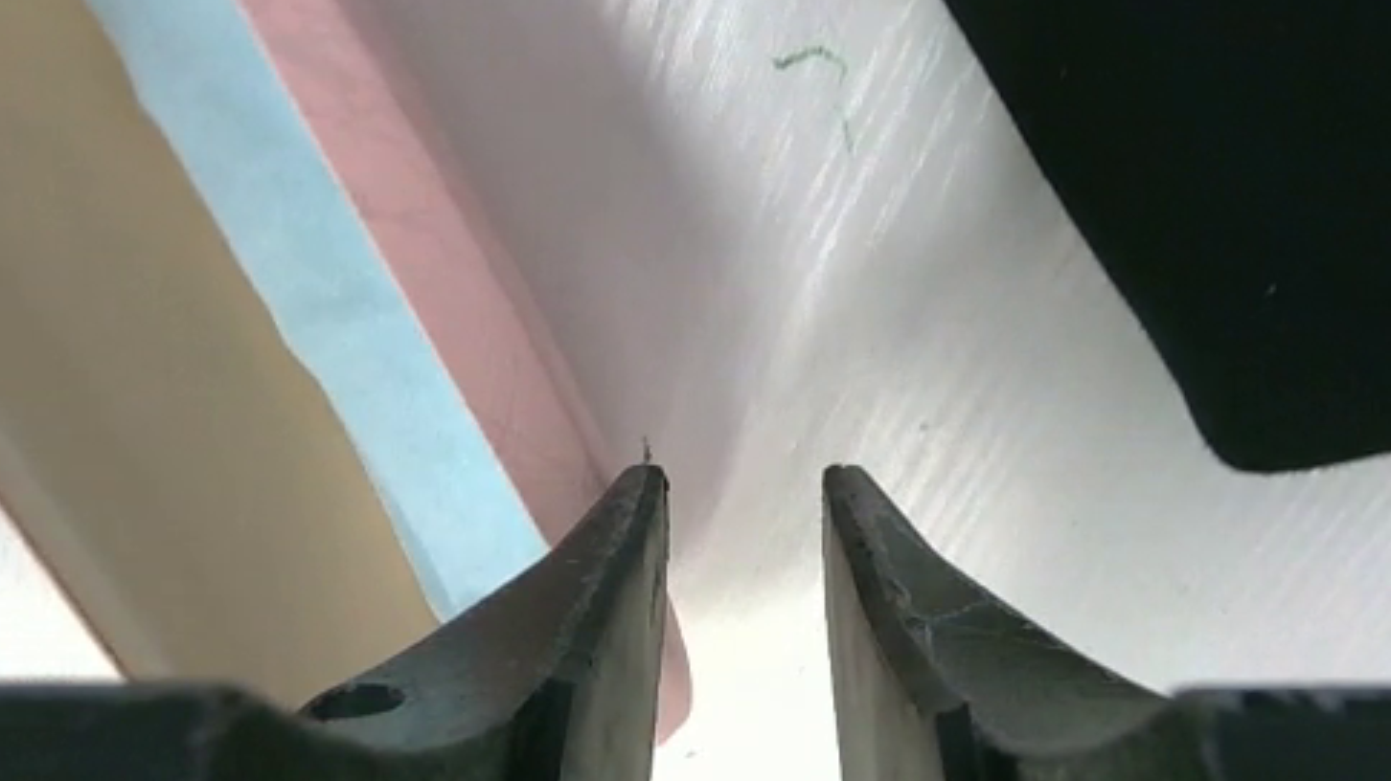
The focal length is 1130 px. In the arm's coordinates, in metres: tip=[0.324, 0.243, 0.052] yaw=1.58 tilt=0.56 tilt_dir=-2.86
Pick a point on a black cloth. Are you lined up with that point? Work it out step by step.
Black cloth: at (1277, 12)
Going straight down, the gripper lands at: (788, 375)
Offset right in the image ≈ 0.065 m
Offset up in the image ≈ 0.060 m
Image right, in the arm's axes = (cos(yaw), sin(yaw)) = (cos(1.58), sin(1.58)) = (-0.009, 1.000)
Image up, in the arm's axes = (-sin(yaw), cos(yaw)) = (-1.000, -0.009)
Move = offset right × image right + offset up × image up = 0.065 × (-0.009, 1.000) + 0.060 × (-1.000, -0.009) = (-0.061, 0.064) m
New position = tip + move = (0.324, 0.243) + (-0.061, 0.064) = (0.263, 0.307) m
Distance to move = √((-0.061)² + 0.064²) = 0.088 m
Lined up (within 0.02 m)? 0.088 ≥ 0.02, so no
